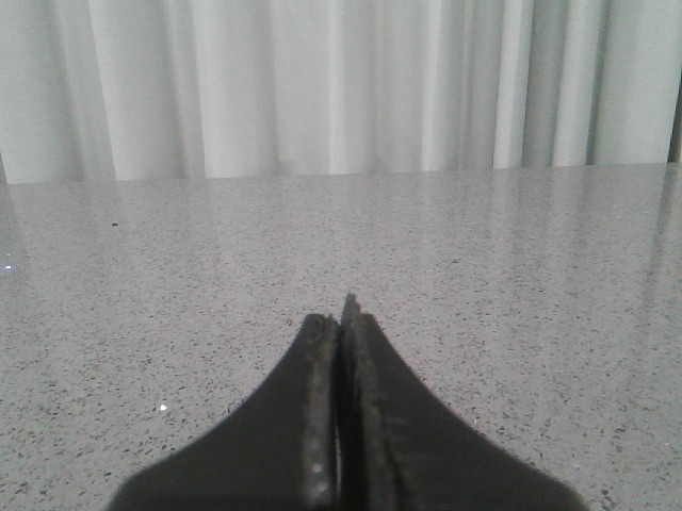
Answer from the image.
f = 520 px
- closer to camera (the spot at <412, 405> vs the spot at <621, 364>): the spot at <412, 405>
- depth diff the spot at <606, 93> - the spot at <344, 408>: 65cm
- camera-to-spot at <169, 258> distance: 46cm
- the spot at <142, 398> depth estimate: 27cm
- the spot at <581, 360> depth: 29cm
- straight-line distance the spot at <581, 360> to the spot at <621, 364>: 2cm
